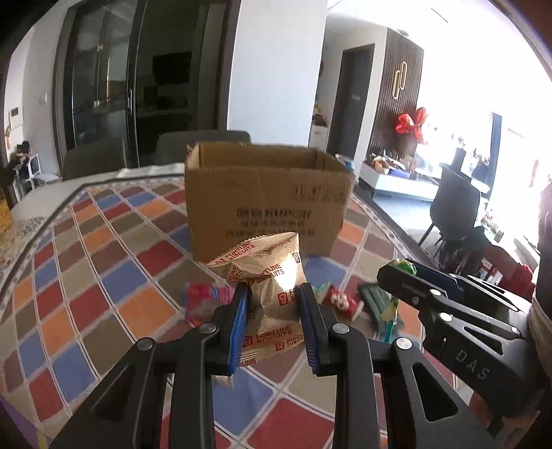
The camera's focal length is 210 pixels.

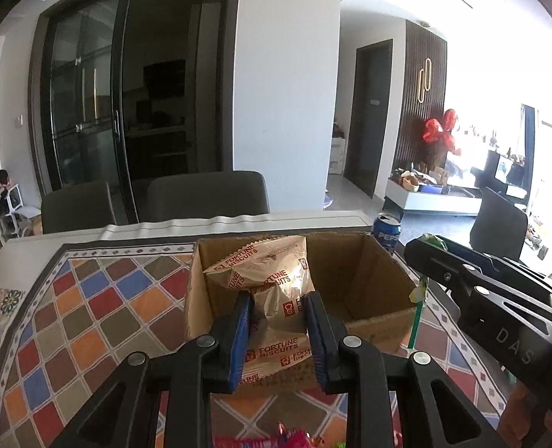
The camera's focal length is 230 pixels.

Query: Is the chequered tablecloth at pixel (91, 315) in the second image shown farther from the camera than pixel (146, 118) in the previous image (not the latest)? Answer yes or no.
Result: no
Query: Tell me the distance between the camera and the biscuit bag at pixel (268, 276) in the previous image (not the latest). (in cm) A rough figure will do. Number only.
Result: 11
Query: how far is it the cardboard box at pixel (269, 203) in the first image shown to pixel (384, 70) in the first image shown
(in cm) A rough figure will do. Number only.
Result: 270
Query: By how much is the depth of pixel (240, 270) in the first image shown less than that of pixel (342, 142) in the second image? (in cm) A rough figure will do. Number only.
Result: 323
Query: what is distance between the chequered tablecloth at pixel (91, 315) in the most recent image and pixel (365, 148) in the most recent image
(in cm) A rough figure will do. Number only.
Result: 344
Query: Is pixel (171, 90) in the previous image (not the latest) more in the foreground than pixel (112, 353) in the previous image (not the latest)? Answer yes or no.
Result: no
